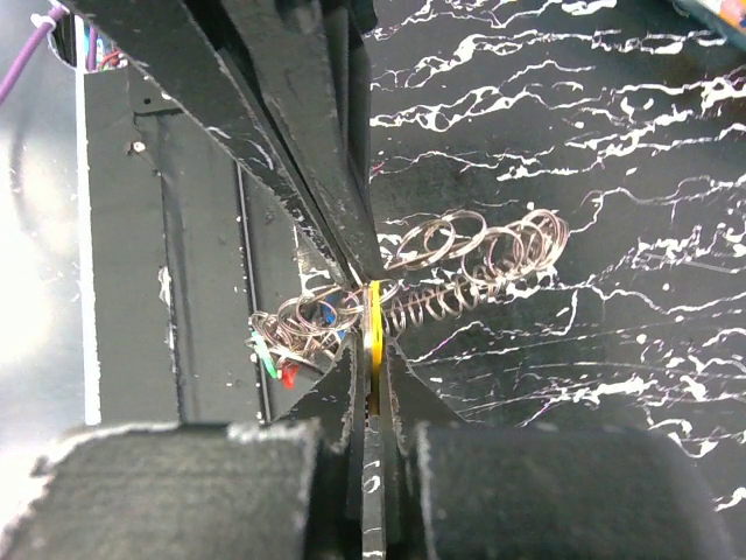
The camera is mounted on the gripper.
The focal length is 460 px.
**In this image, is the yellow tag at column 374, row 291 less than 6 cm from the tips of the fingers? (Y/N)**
Y.

